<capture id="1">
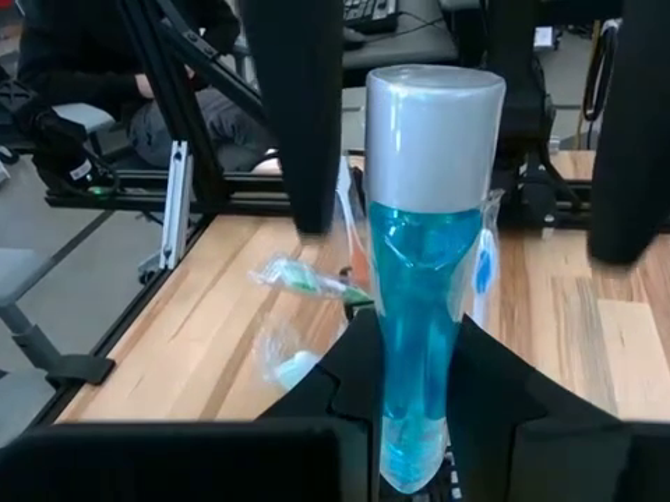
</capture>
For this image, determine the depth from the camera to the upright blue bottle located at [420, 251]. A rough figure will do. 7 centimetres from the camera.
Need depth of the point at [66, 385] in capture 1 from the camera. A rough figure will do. Roughly 43 centimetres from the viewpoint.
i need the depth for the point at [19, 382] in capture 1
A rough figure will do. It's about 70 centimetres away.
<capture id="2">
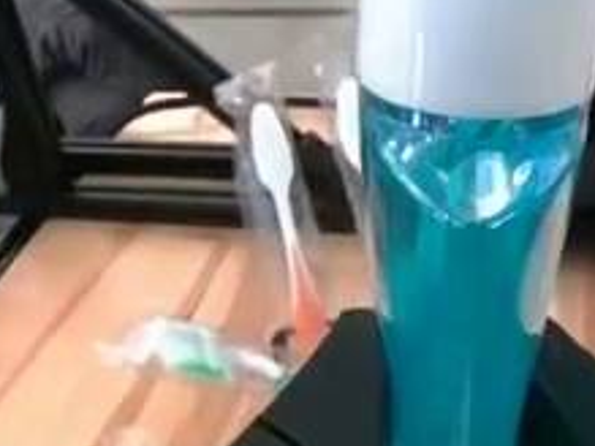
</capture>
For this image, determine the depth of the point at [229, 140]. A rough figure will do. About 66 centimetres.
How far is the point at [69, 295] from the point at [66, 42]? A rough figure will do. Estimated: 75 centimetres.
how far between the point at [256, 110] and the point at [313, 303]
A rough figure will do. The distance is about 8 centimetres.
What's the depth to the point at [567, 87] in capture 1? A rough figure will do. I'd estimate 252 centimetres.
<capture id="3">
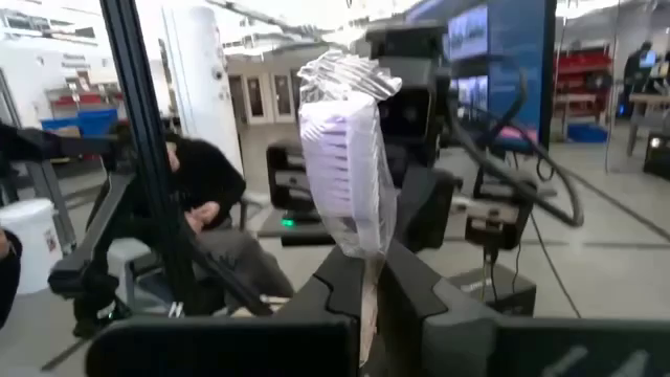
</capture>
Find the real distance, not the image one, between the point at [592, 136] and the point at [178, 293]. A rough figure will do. Around 611 centimetres, point to point.
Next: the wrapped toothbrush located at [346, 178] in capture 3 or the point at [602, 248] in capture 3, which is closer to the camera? Should be the wrapped toothbrush located at [346, 178] in capture 3.
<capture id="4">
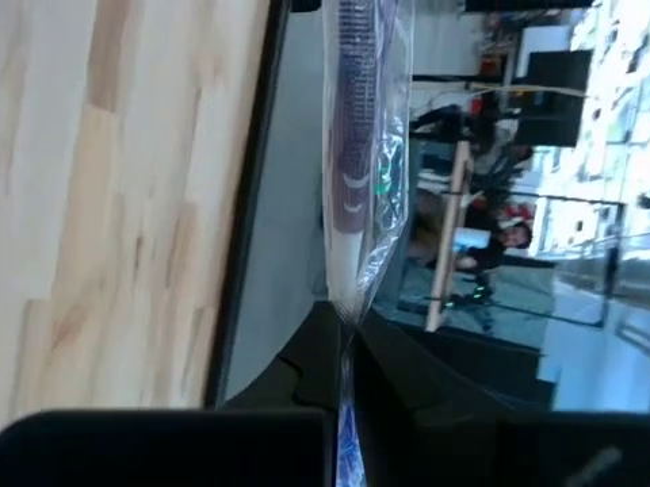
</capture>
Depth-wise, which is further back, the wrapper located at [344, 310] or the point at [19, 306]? My answer is the point at [19, 306].
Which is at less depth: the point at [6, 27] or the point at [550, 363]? Closer: the point at [6, 27]
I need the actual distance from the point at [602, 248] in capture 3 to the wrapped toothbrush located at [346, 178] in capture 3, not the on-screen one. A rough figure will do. Around 312 centimetres, point to point.
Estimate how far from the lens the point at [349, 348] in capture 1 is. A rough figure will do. 8 centimetres or so.
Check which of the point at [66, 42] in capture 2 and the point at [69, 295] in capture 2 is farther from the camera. The point at [66, 42] in capture 2 is further.
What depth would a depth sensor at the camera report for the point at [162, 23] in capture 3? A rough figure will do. Roughly 334 centimetres.
